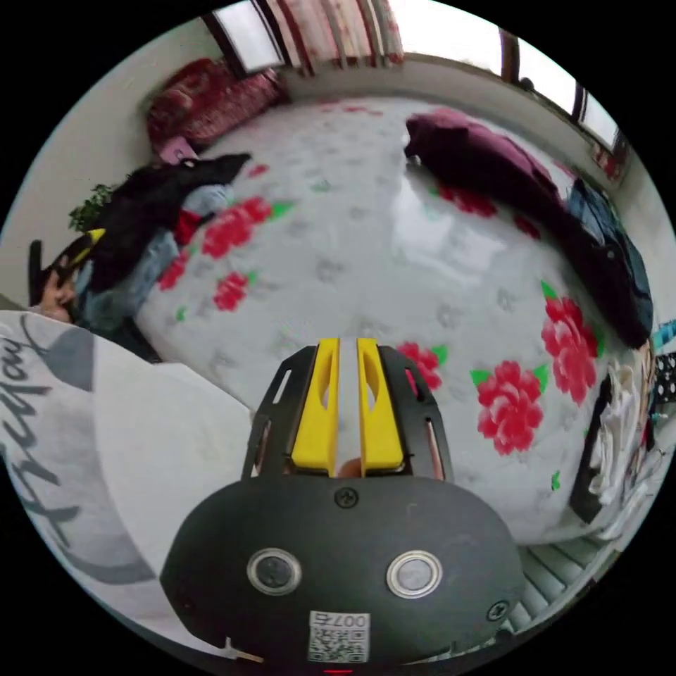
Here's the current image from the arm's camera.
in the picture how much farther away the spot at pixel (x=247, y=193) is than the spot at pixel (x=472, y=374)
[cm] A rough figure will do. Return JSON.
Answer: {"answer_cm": 21}
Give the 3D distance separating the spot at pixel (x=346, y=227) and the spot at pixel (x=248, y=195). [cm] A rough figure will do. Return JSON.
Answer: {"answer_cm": 38}
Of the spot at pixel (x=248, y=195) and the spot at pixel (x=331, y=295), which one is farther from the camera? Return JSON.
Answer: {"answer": "spot at pixel (x=248, y=195)"}
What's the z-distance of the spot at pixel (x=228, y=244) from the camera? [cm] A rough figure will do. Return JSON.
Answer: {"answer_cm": 41}
